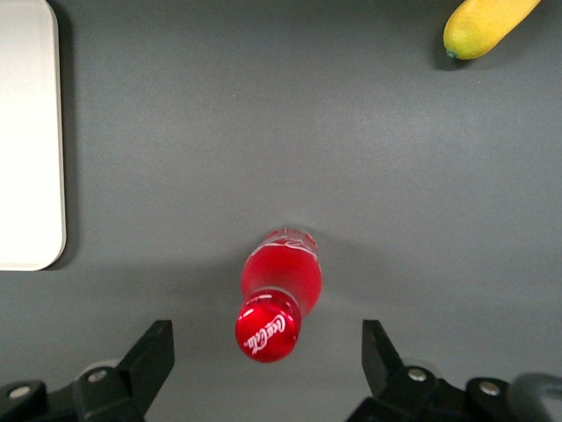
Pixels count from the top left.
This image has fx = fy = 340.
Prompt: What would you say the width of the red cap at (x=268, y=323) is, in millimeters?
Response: 26 millimeters.

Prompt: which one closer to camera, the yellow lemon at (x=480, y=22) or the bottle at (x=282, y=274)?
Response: The bottle.

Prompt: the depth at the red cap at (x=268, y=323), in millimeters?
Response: 137 millimeters.

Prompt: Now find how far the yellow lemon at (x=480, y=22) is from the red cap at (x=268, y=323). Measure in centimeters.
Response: 28.1 centimeters.

